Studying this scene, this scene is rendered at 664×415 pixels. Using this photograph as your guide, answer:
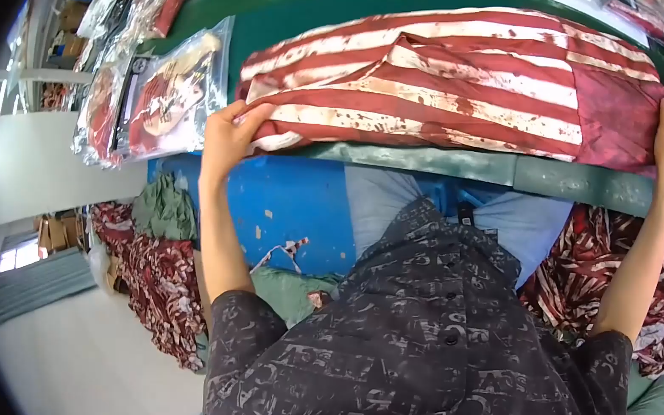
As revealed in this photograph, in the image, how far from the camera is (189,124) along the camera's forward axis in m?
0.534

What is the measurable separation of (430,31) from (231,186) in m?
1.461

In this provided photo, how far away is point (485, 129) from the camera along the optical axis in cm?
25.7

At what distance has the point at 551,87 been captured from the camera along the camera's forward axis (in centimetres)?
20.3

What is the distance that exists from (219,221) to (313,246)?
37.94 inches

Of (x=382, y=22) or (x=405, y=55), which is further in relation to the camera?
(x=382, y=22)

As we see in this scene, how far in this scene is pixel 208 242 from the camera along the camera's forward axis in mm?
366

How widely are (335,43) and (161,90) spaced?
447mm

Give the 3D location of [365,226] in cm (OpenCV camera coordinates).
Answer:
(7.2, 4.0, 55.9)

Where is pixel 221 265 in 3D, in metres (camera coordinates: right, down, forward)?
(-0.168, 0.085, 0.364)

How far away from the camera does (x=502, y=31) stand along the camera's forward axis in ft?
0.762

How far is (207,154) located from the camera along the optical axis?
333 mm

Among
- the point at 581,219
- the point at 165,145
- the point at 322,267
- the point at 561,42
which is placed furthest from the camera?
the point at 322,267

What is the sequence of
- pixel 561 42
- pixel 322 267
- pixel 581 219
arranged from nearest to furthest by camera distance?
pixel 561 42 < pixel 581 219 < pixel 322 267

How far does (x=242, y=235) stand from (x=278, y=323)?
133.4 cm

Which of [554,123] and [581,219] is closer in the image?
[554,123]

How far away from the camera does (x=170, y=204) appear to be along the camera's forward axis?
172.5cm

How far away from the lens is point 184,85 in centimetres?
47.5

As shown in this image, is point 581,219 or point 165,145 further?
point 581,219

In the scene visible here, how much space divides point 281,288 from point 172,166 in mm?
1343

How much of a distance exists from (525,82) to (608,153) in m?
0.157

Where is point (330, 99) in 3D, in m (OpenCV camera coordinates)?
(-0.005, -0.134, 0.307)

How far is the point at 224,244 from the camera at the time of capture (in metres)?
0.370
